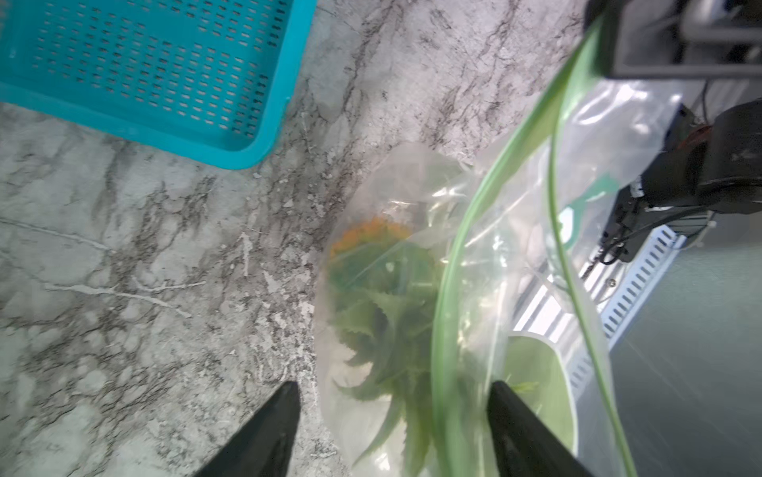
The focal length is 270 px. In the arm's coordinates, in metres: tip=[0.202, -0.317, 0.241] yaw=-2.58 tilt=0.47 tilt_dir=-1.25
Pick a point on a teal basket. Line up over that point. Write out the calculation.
Teal basket: at (176, 75)
Where the gripper would land: (366, 285)
Gap right in the image: about -0.203 m
Gap up in the image: about 0.218 m
Image right, in the arm's axes = (cos(yaw), sin(yaw)) = (cos(-2.58), sin(-2.58)) = (-0.846, -0.533)
Image up, in the arm's axes = (-sin(yaw), cos(yaw)) = (0.533, -0.846)
Move = gap right * image right + gap up * image up = -0.203 * (-0.846, -0.533) + 0.218 * (0.533, -0.846) = (0.288, -0.076) m
Goal = tip + move = (0.202, -0.317) + (0.288, -0.076) = (0.490, -0.393) m
Distance to move = sqrt(0.288^2 + (-0.076)^2) = 0.298 m
Lined up to begin with (within 0.02 m)? 0.298 >= 0.02, so no
